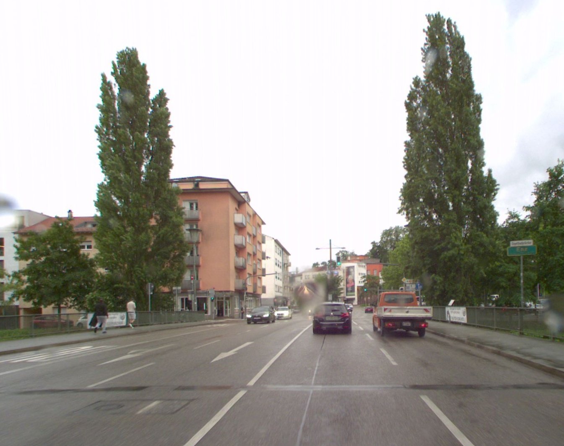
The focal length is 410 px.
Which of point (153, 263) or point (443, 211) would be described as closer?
point (443, 211)

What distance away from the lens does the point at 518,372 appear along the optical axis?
287 inches

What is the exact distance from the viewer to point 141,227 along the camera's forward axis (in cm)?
4424

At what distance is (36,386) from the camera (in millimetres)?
7785

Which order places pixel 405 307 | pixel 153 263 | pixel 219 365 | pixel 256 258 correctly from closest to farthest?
1. pixel 219 365
2. pixel 405 307
3. pixel 153 263
4. pixel 256 258

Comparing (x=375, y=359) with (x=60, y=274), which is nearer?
(x=375, y=359)

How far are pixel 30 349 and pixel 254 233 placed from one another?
50.4 meters

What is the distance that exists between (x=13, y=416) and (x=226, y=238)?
47.3 m

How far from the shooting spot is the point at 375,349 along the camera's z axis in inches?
430

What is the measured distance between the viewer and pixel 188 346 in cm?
1326

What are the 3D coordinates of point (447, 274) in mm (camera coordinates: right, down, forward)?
(15592, 4659, 36469)

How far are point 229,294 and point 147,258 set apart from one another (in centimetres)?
1188

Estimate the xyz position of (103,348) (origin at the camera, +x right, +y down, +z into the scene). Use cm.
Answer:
(-589, 417, 1385)

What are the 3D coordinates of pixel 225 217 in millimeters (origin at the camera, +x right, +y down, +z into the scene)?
(-6785, -433, 53524)

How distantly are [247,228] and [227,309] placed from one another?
38.9ft

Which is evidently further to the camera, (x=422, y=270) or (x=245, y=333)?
(x=422, y=270)

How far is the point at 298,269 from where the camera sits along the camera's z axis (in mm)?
52311

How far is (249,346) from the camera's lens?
12789 millimetres

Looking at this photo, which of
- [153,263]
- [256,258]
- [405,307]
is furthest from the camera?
[256,258]

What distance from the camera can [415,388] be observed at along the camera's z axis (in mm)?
6238

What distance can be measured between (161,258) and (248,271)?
1841 centimetres

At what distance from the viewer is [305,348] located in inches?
458

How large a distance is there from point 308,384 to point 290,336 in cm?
855
